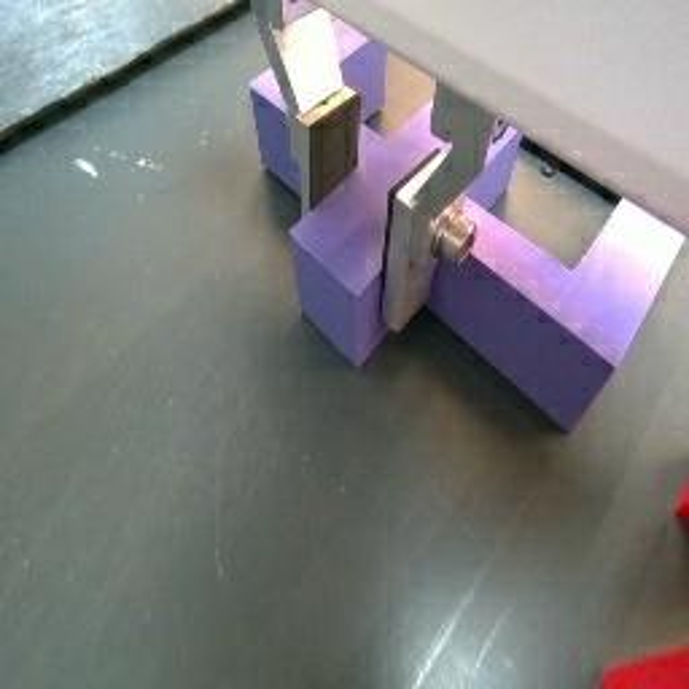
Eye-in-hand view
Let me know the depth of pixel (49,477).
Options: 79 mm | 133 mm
133 mm
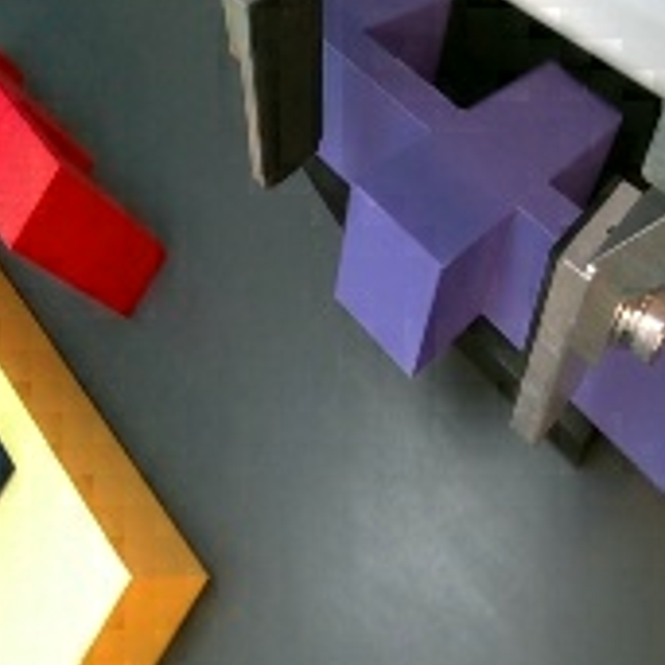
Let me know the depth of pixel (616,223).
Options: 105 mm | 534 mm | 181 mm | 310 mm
105 mm
